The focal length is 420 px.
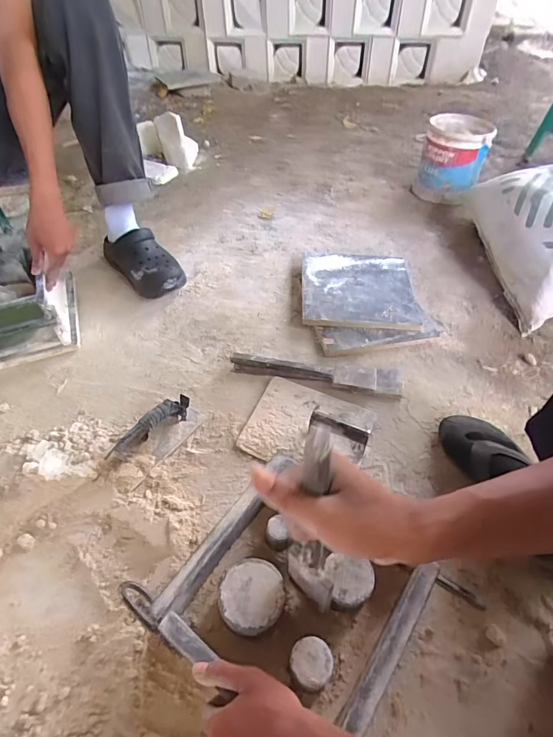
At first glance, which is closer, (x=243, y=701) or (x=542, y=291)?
(x=243, y=701)

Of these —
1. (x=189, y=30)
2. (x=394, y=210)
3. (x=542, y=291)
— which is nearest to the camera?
(x=542, y=291)

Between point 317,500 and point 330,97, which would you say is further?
point 330,97

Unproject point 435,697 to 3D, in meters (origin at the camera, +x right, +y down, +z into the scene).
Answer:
(0.190, 0.396, 0.500)

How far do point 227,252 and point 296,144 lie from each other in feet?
2.205

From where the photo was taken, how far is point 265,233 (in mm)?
1100

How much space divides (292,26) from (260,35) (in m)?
0.133

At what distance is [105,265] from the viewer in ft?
3.252

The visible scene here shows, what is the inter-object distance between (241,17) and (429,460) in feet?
5.884

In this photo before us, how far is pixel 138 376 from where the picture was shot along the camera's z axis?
2.610ft

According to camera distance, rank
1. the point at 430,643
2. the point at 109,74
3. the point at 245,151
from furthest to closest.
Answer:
the point at 245,151 → the point at 109,74 → the point at 430,643

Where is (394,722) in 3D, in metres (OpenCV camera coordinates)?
(0.138, 0.413, 0.485)

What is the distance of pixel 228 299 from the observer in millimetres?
912

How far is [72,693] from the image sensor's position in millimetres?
485

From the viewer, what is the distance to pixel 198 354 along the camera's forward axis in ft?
2.744

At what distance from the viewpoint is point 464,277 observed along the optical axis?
3.197 ft

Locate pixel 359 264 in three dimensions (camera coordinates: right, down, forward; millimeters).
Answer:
(195, -246, 982)

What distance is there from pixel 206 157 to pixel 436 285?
0.868 metres

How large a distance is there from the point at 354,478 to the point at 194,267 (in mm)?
788

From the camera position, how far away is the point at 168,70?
181.5cm

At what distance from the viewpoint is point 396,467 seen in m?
0.686

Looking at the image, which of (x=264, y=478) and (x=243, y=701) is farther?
(x=243, y=701)

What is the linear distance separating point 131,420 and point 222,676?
1.457ft
